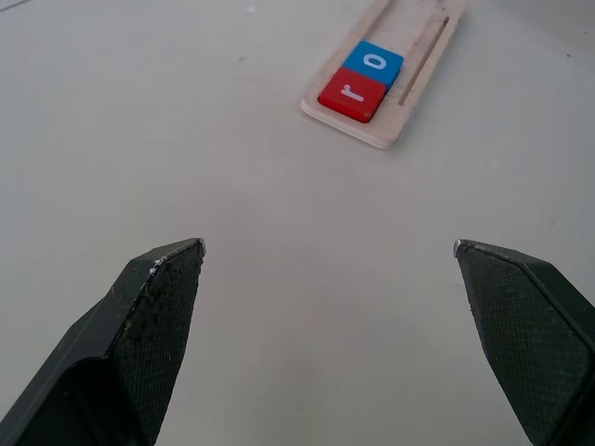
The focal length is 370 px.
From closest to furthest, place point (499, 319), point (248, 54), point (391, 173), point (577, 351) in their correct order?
point (577, 351), point (499, 319), point (391, 173), point (248, 54)

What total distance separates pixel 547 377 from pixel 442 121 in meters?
0.184

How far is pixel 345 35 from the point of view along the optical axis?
0.253 m

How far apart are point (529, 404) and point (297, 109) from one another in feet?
0.608

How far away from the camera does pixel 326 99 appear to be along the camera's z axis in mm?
215

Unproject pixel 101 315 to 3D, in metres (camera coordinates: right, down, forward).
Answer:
(-0.033, 0.016, 0.062)

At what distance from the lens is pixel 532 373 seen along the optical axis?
0.069m

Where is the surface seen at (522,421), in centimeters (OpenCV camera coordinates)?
(4.4, 3.9, 7.2)

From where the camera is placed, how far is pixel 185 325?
8.6 centimetres

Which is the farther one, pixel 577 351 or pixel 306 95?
pixel 306 95

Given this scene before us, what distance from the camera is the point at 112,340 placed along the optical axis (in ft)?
0.190

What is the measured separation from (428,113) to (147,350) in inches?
8.23

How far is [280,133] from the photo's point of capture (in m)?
0.207

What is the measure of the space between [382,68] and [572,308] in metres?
0.203

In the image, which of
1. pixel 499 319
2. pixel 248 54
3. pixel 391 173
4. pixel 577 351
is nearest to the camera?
pixel 577 351

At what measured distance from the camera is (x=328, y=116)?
0.214 metres

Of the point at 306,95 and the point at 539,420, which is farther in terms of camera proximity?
the point at 306,95

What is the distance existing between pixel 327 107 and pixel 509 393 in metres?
0.179

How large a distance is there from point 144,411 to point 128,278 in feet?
0.079

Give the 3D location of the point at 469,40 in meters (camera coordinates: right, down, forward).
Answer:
(0.123, -0.132, 0.261)

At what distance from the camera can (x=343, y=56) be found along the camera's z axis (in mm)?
242

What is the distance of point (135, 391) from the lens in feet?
0.204

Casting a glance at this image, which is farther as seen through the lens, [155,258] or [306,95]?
[306,95]
